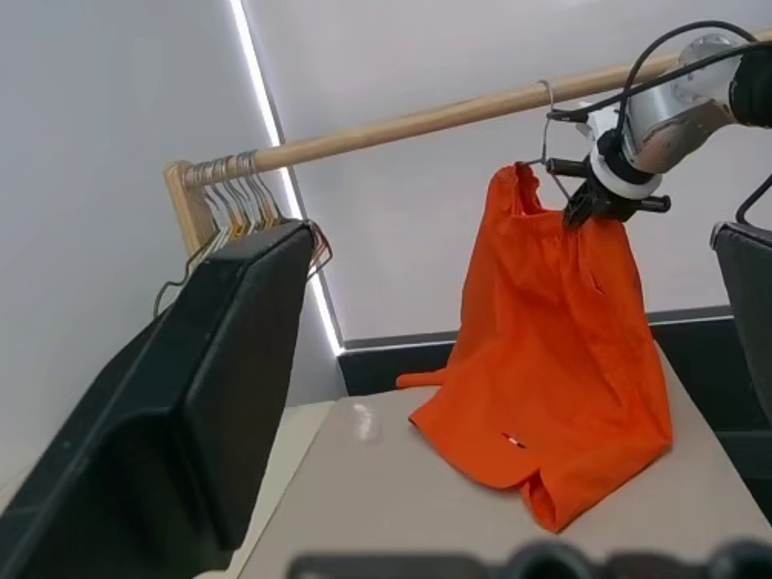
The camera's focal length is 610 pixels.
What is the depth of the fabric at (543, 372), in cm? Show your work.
Actual span ≈ 25.7 cm
Edge pixels: (477, 480), (626, 238)
Span in pixels = √((626 - 477)² + (480 - 238)²) = 284 px
Depth = focal length × actual span / span in pixels = 610 × 25.7 / 284 = 55.2 cm
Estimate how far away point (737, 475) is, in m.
0.45
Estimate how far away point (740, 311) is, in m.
0.10
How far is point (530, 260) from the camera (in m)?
0.66
